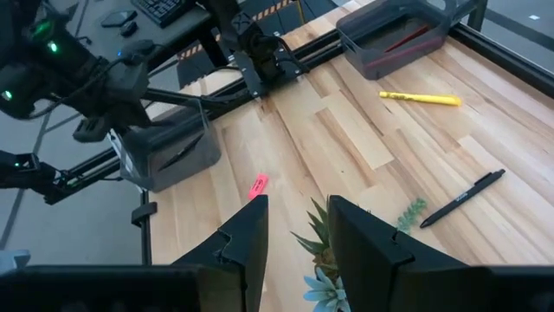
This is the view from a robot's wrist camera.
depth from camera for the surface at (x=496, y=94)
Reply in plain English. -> That's 18.6in.
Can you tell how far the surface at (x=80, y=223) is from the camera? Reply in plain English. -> It's 72.0in away.
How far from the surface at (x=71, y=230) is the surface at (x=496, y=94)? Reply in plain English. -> They're about 88.6in apart.
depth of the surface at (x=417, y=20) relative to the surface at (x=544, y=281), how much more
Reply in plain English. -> 23.1in farther.
